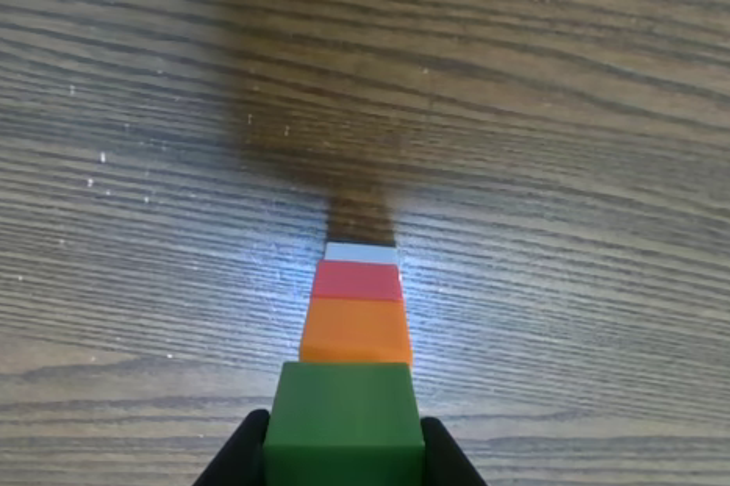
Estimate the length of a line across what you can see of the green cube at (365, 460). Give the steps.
Actual size ≈ 2.6 cm
Edges: (264, 460), (422, 460)
Size in pixels = 422 - 264 = 158 px
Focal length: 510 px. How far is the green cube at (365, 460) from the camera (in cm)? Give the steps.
Depth = focal length · actual size / size in pixels = 510 · 2.6 / 158 = 8.4 cm
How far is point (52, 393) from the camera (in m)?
0.217
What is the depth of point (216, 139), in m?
0.174
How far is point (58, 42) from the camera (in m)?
0.164
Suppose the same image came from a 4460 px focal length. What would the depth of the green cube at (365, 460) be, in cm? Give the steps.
Depth = focal length · actual size / size in pixels = 4460 · 2.6 / 158 = 73.4 cm
